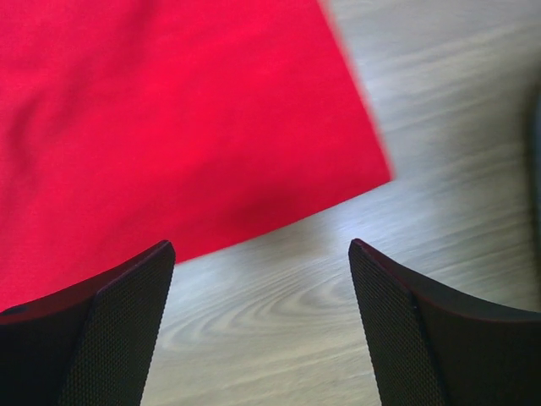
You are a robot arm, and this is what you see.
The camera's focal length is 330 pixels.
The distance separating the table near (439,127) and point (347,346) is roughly 6 inches.
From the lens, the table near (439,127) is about 8 inches away.
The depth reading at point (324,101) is 7 inches.
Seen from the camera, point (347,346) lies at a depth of 9 inches.
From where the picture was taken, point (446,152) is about 8 inches away.
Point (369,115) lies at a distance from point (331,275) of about 4 inches.
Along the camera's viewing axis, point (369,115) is 8 inches out.
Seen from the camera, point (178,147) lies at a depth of 8 inches.
